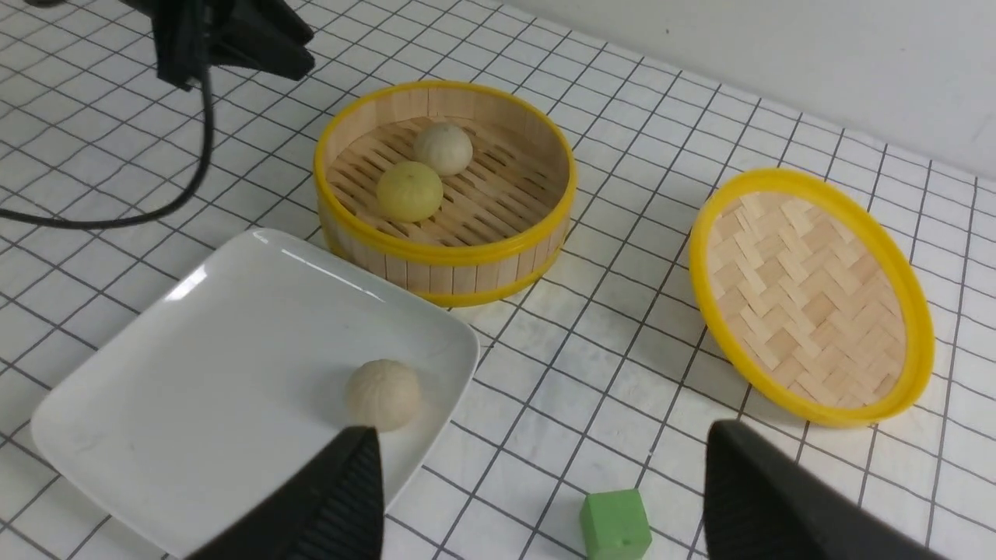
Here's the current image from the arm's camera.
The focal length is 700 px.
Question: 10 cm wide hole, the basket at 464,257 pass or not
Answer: No.

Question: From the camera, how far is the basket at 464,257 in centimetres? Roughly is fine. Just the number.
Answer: 54

